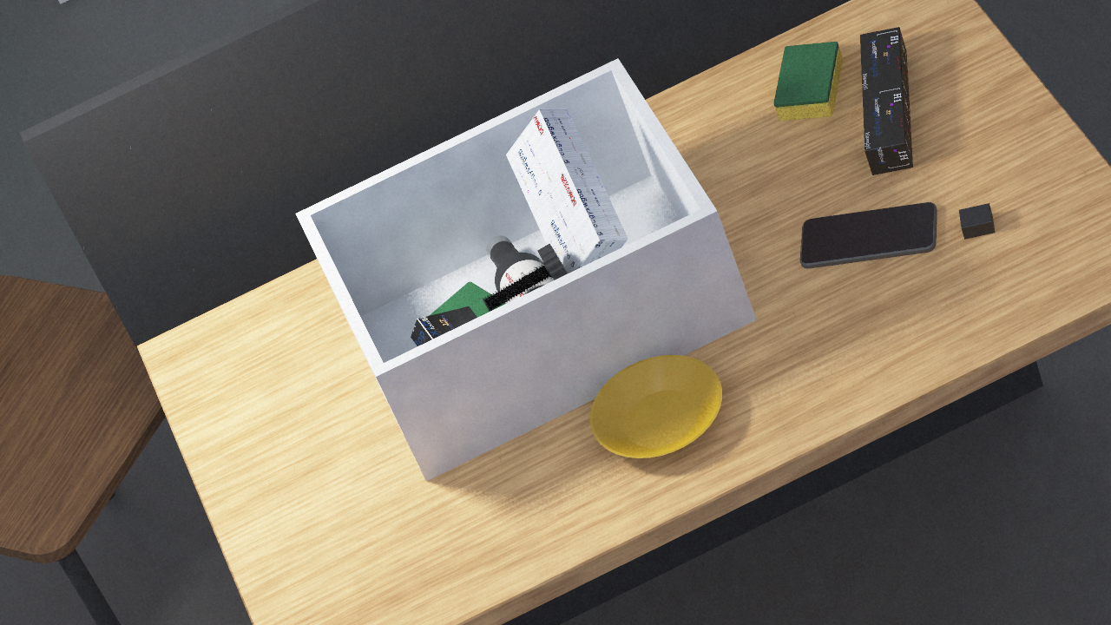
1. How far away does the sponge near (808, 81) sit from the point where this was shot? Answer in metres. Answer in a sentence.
The depth of the sponge near (808, 81) is 3.95 metres.
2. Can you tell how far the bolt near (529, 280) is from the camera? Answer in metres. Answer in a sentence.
The bolt near (529, 280) lies at roughly 3.71 metres from the camera.
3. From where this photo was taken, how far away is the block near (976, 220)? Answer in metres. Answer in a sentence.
The estimated depth of the block near (976, 220) from the camera is 3.73 metres.
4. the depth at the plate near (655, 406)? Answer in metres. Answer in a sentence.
The estimated depth of the plate near (655, 406) from the camera is 3.69 metres.
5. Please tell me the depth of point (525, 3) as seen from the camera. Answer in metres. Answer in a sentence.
The z-distance from the camera to point (525, 3) is 4.06 metres.
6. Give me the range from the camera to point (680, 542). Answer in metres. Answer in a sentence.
The distance between the lens and point (680, 542) is 4.70 metres.
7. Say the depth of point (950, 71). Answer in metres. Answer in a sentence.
The camera sees point (950, 71) at a depth of 3.93 metres.
